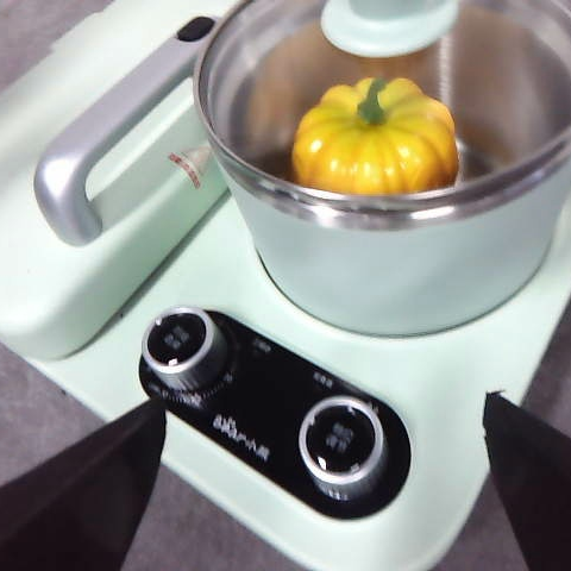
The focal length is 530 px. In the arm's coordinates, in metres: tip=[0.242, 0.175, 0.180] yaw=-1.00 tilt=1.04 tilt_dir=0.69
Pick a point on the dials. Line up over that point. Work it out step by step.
Dials: at (322, 411)
Where the gripper would land: (377, 524)
Error right in the image ≈ -0.016 m
Error up in the image ≈ 0.036 m
Image right, in the arm's axes = (cos(yaw), sin(yaw)) = (cos(-1.00), sin(-1.00)) = (0.540, -0.841)
Image up, in the arm's axes = (-sin(yaw), cos(yaw)) = (0.841, 0.540)
Move = error right × image right + error up × image up = -0.016 × (0.540, -0.841) + 0.036 × (0.841, 0.540) = (0.022, 0.033) m
Target = tip + move = (0.242, 0.175) + (0.022, 0.033) = (0.264, 0.208) m
Distance to move = √(0.022² + 0.033²) = 0.040 m
Lined up to begin with (within 0.02 m)? 0.040 ≥ 0.02, so no
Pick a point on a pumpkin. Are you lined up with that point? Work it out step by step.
Pumpkin: at (376, 136)
Where the gripper would land: (377, 524)
Error right in the image ≈ 0.016 m
Error up in the image ≈ 0.144 m
Image right, in the arm's axes = (cos(yaw), sin(yaw)) = (cos(-1.00), sin(-1.00)) = (0.540, -0.841)
Image up, in the arm's axes = (-sin(yaw), cos(yaw)) = (0.841, 0.540)
Move = error right × image right + error up × image up = 0.016 × (0.540, -0.841) + 0.144 × (0.841, 0.540) = (0.130, 0.064) m
Target = tip + move = (0.242, 0.175) + (0.130, 0.064) = (0.372, 0.239) m
Distance to move = √(0.130² + 0.064²) = 0.145 m
Lined up (within 0.02 m)? 0.145 ≥ 0.02, so no
